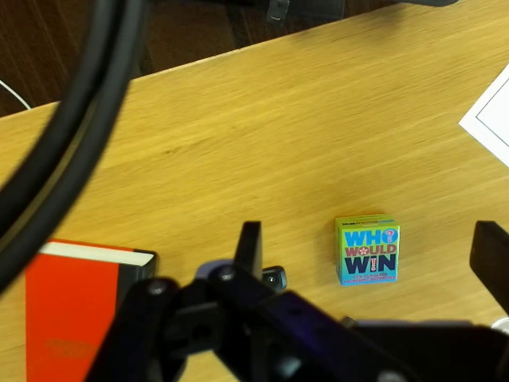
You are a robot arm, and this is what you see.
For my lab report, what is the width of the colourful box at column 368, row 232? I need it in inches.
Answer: approximately 3.6 in
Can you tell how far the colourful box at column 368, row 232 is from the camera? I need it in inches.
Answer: approximately 22.2 in
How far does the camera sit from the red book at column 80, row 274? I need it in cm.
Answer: approximately 54.8 cm
